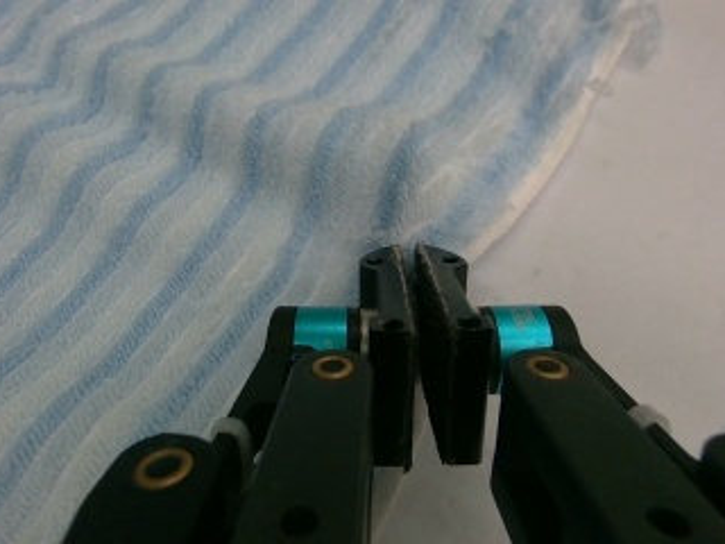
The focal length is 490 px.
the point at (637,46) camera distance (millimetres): 147
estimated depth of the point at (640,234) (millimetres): 122
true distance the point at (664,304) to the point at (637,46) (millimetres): 83
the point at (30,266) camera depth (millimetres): 120
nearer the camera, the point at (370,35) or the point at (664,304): point at (664,304)
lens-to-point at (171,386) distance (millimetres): 108
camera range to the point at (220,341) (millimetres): 112
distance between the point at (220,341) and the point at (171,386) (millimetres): 14
